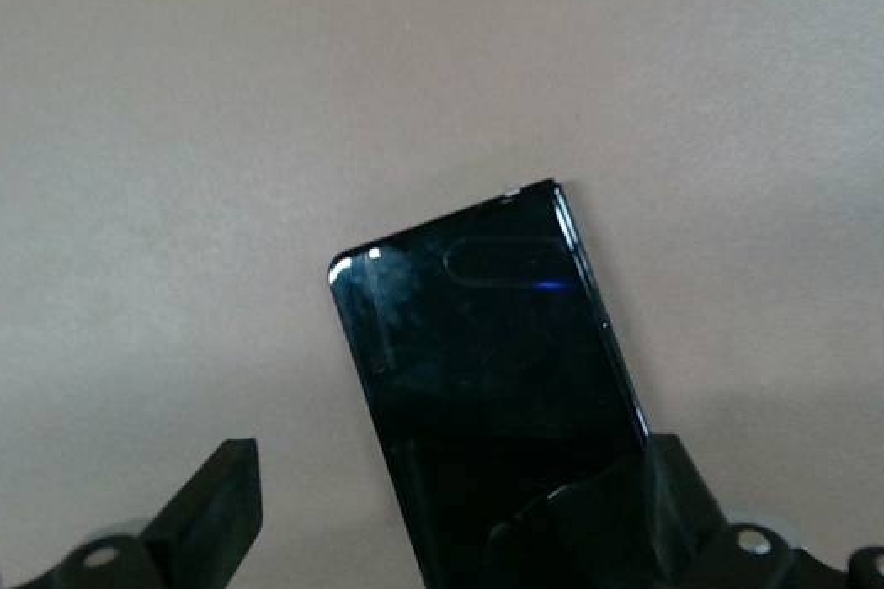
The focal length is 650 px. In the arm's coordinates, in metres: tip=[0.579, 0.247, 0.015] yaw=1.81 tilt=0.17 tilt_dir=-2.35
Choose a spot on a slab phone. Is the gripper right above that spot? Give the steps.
Slab phone: at (484, 372)
Where the gripper would land: (463, 433)
Offset right in the picture ~ 0.006 m
Offset up in the picture ~ 0.016 m
Picture right, in the arm's axes = (cos(yaw), sin(yaw)) = (cos(1.81), sin(1.81)) = (-0.237, 0.972)
Picture up, in the arm's axes = (-sin(yaw), cos(yaw)) = (-0.972, -0.237)
Move = offset right * picture right + offset up * picture up = 0.006 * (-0.237, 0.972) + 0.016 * (-0.972, -0.237) = (-0.017, 0.002) m
Target = tip + move = (0.579, 0.247) + (-0.017, 0.002) = (0.562, 0.249) m
Length of the move = sqrt((-0.017)**2 + 0.002**2) = 0.017 m
Lined up (within 0.02 m)? 0.017 < 0.02, so yes
